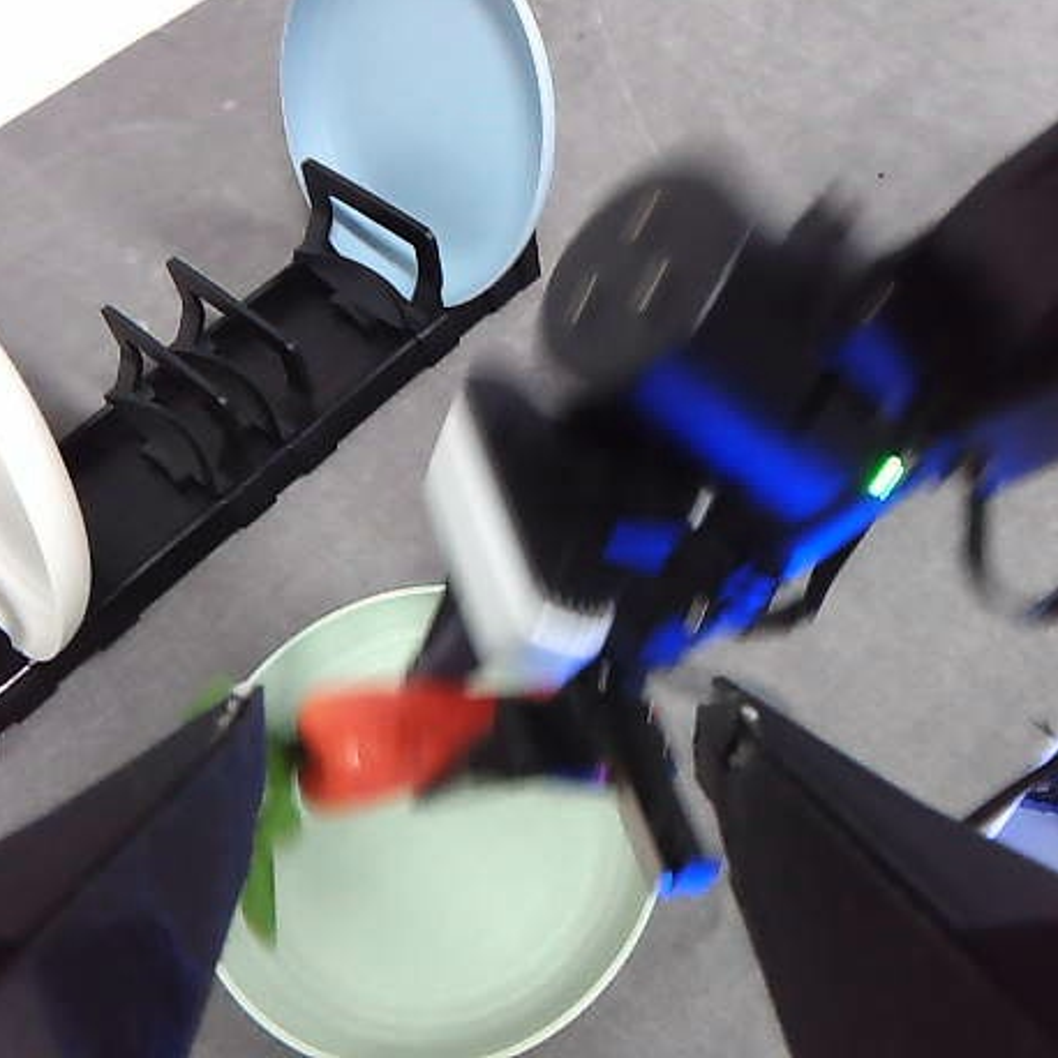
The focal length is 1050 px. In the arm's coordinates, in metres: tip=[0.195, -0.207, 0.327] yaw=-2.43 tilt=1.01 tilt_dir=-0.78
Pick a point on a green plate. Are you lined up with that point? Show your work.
Green plate: at (456, 920)
Where the gripper would land, going straight down: below the picture
Offset right in the picture ≈ -0.056 m
Offset up in the picture ≈ 0.065 m
Picture right, in the arm's axes = (cos(yaw), sin(yaw)) = (cos(-2.43), sin(-2.43)) = (-0.757, -0.653)
Picture up, in the arm's axes = (-sin(yaw), cos(yaw)) = (0.653, -0.757)
Move = offset right × picture right + offset up × picture up = -0.056 × (-0.757, -0.653) + 0.065 × (0.653, -0.757) = (0.085, -0.013) m
Target = tip + move = (0.195, -0.207) + (0.085, -0.013) = (0.280, -0.220) m
Length of the move = √(0.085² + (-0.013)²) = 0.086 m
Lined up (within 0.02 m)? 0.086 ≥ 0.02, so no
